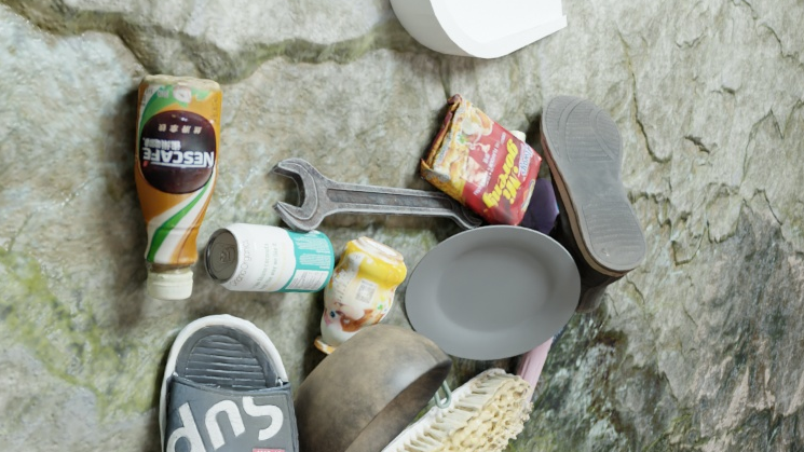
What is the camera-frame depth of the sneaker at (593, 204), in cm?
107.4
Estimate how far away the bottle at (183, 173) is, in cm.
74.2
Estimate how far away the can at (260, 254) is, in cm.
82.5
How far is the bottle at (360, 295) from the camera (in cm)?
90.4
